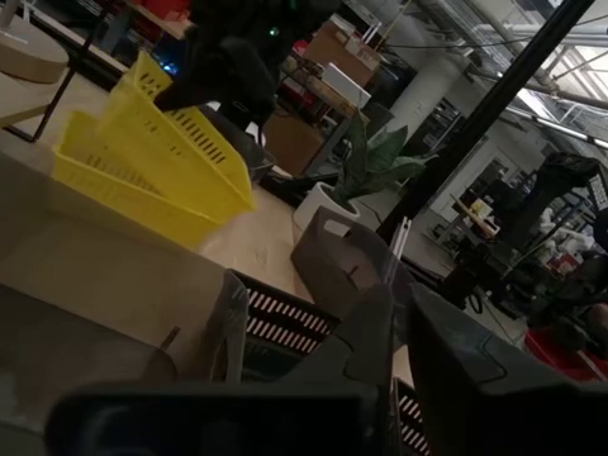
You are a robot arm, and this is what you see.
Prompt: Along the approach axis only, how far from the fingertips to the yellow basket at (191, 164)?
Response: Something like 0.297 meters.

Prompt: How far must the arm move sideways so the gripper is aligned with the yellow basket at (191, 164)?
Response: 0.179 meters left to line up with the yellow basket at (191, 164).

